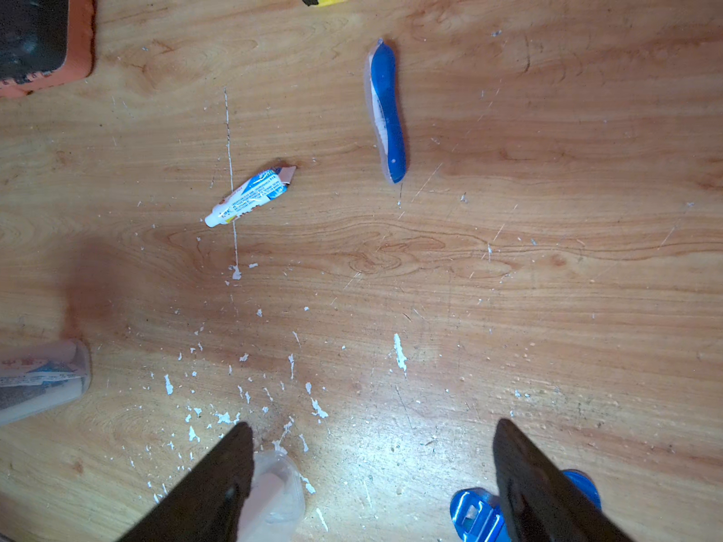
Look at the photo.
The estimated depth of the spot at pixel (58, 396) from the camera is 352mm.
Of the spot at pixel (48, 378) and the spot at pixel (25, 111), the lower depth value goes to the spot at pixel (48, 378).
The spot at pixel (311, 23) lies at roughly 277mm from the camera.
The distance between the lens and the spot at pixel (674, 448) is 189mm.
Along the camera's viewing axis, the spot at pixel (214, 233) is 314mm out.
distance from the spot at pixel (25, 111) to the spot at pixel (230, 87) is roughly 332mm
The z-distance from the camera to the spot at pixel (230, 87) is 307mm.
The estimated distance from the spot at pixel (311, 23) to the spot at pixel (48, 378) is 433mm.
